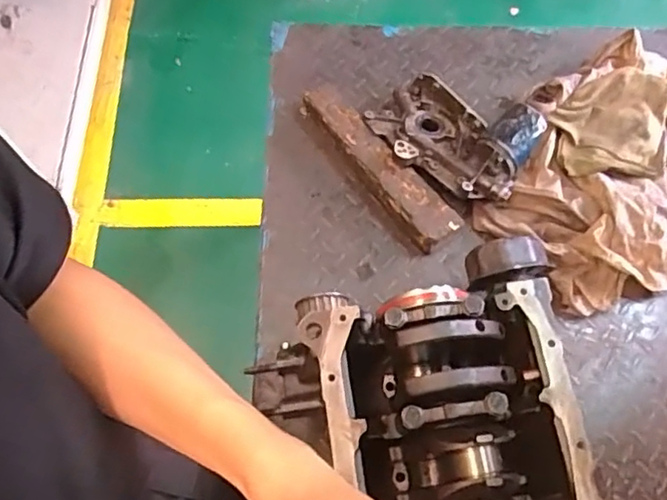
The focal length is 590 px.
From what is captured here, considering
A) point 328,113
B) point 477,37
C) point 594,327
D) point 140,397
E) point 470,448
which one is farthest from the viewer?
point 477,37

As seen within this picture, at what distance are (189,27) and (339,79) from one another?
3.841 ft

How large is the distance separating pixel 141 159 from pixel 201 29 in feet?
1.576

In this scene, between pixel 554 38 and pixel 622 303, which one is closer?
pixel 622 303

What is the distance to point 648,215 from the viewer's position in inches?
32.29

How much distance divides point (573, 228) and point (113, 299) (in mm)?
676

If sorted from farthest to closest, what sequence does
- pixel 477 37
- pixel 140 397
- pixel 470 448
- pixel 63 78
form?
pixel 63 78 > pixel 477 37 > pixel 470 448 > pixel 140 397

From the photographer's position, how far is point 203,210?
1.678 meters

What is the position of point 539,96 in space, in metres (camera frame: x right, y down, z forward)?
(0.331, -0.247, 0.934)

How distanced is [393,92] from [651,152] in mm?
414

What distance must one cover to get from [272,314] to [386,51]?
523 mm

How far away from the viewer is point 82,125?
1892 mm

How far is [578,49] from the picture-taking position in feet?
3.298

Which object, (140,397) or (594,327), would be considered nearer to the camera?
(140,397)

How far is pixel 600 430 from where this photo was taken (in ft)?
2.537

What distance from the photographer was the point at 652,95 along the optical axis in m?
0.925

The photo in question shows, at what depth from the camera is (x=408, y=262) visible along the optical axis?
0.891 m

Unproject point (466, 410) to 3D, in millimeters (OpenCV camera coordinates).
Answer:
(120, 144, 525)

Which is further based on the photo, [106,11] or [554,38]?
[106,11]

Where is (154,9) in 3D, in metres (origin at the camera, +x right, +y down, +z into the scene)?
(-0.616, -0.832, 2.084)

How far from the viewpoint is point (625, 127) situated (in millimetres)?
897

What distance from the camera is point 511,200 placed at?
0.890 m

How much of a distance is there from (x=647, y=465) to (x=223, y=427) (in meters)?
0.657
